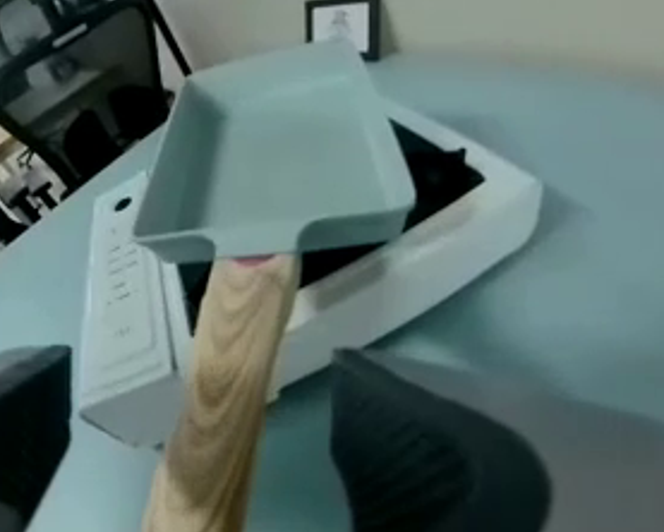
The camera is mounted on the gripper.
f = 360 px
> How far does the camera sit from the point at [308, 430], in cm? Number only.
25.5
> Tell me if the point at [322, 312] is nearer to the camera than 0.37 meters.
yes
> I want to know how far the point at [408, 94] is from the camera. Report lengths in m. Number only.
0.488
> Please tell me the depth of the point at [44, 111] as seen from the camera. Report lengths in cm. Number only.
63.0
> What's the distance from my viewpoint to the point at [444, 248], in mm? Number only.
234
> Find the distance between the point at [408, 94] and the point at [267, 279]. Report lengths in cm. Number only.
42.5
